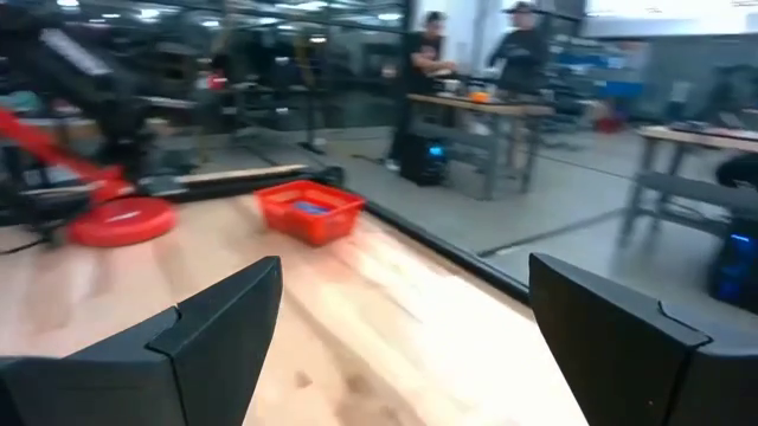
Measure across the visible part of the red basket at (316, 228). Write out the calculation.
Physical size ≈ 17.2 cm
Opposite edges: (258, 191), (352, 227)
Size in pixels = √((352 - 258)² + (227 - 191)²) = 101 px
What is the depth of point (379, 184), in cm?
381.5
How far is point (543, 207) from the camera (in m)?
3.41
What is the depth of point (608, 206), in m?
3.53
